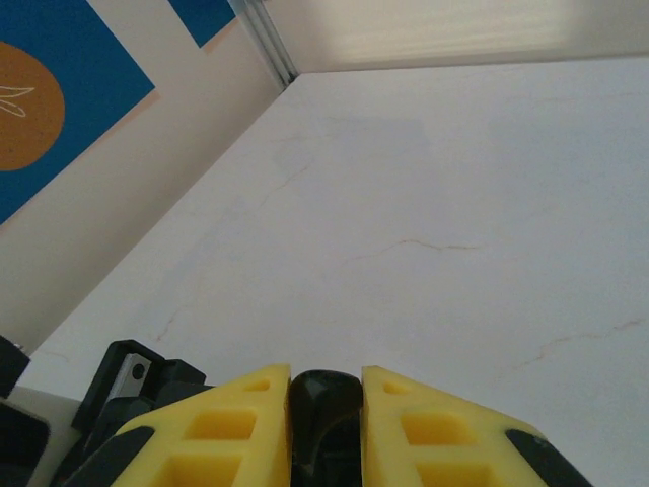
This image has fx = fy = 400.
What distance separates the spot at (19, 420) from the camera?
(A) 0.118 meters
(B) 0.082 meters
A
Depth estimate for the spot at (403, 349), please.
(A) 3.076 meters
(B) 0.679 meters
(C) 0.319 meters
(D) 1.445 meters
C
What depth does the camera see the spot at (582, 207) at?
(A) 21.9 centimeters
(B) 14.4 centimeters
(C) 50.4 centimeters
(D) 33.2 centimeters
D
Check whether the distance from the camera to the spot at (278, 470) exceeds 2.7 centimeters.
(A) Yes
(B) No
A
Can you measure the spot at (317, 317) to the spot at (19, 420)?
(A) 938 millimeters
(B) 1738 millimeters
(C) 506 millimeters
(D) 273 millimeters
D
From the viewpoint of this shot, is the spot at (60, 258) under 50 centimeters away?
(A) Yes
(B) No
B
